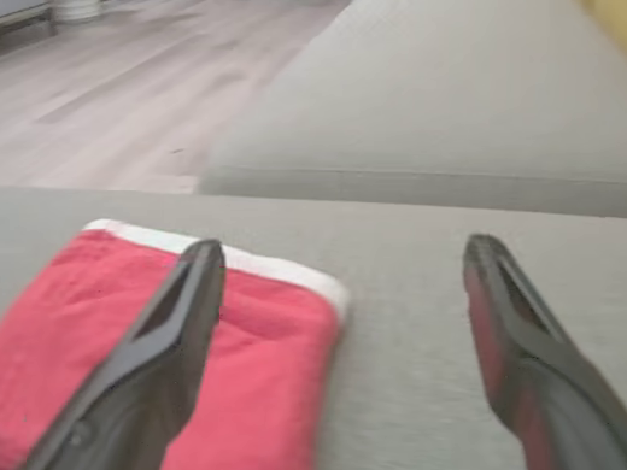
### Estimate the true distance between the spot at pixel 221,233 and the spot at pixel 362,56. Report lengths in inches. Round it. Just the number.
22

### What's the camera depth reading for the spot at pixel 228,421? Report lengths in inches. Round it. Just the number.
9

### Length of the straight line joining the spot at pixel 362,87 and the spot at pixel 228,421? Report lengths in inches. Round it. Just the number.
23

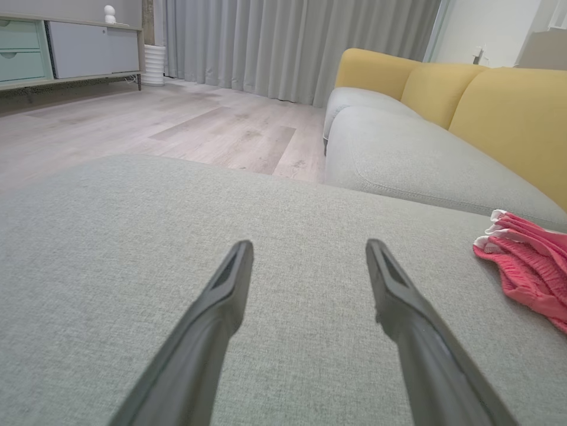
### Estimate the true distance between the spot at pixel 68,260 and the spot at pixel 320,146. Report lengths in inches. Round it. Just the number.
75

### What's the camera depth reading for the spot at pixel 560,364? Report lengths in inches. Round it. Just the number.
7

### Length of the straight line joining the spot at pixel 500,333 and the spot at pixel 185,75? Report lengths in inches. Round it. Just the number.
161

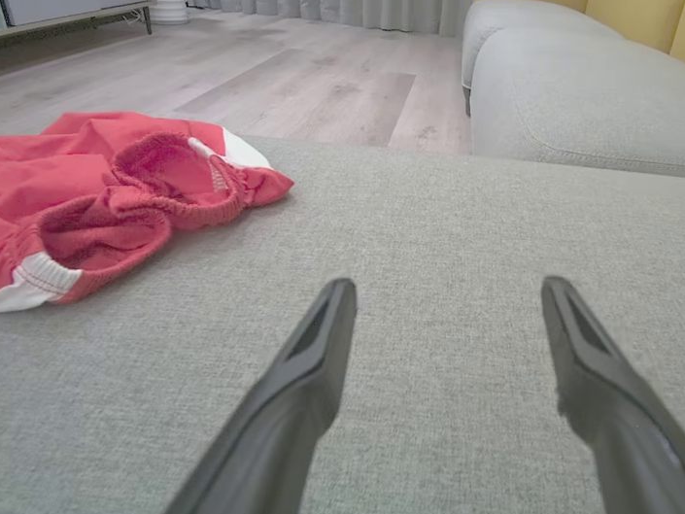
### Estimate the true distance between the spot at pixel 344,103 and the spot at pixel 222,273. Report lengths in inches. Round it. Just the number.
66

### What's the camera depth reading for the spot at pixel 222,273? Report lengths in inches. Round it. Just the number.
11

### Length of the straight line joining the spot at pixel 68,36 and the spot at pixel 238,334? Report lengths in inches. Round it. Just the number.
117

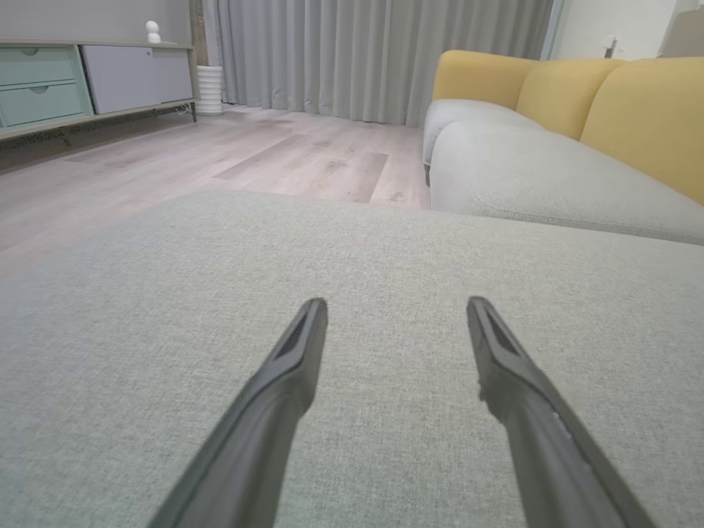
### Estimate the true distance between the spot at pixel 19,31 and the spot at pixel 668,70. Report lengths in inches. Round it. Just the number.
109

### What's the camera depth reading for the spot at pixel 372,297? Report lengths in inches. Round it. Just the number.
11

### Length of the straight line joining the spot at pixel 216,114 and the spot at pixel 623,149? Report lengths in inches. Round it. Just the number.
118

